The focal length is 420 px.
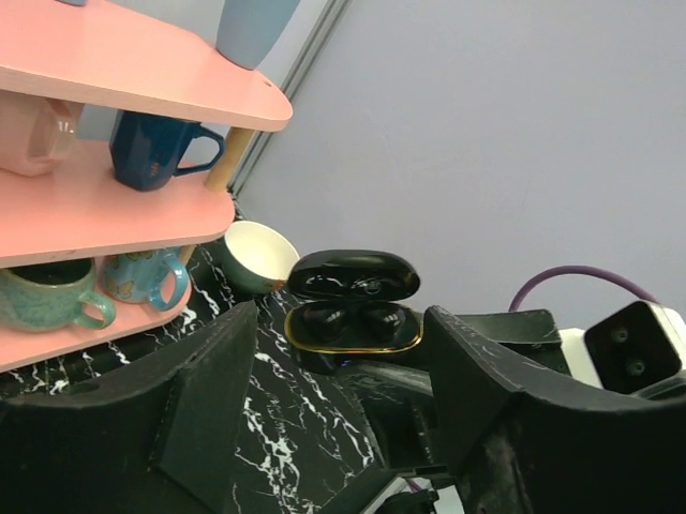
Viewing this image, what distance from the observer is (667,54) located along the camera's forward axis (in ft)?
1.80

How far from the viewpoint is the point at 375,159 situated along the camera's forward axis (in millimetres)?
817

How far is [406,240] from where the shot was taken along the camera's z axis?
0.80 meters

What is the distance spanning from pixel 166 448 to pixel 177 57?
1.437 ft

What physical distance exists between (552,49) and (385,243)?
0.42m

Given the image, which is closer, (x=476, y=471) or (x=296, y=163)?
(x=476, y=471)

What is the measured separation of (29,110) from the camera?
1.175ft

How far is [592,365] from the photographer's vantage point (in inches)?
8.82

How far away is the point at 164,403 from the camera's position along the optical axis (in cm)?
7.7

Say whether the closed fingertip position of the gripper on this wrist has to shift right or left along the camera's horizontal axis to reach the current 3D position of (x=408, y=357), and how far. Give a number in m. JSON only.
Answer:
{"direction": "right", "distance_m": 0.028}

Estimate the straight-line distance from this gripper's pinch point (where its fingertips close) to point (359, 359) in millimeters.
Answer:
24

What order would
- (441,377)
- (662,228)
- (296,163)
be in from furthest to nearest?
(296,163), (662,228), (441,377)

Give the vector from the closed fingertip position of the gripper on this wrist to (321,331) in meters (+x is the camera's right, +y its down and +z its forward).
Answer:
(-0.007, 0.007, 0.009)

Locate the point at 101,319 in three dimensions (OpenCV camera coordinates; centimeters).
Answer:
(-28.7, 6.9, 48.8)

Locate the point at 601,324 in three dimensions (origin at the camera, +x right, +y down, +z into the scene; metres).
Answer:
(0.140, 0.035, 0.225)

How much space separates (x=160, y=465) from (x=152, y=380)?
0.049ft

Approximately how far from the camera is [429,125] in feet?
2.45

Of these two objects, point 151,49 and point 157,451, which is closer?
point 157,451

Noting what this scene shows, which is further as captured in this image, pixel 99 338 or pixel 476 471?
pixel 99 338

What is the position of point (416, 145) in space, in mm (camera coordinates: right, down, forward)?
(132, -213, 766)

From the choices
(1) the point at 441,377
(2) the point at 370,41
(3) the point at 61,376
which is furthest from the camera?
(2) the point at 370,41

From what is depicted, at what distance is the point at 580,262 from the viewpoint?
0.63 meters

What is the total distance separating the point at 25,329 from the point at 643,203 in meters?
0.80

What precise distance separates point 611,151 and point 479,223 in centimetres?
21.5

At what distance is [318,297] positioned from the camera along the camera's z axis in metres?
0.17

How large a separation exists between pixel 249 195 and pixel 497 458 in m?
1.00

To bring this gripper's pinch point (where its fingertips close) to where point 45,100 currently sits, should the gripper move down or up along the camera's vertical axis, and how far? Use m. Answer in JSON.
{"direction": "up", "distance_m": 0.158}
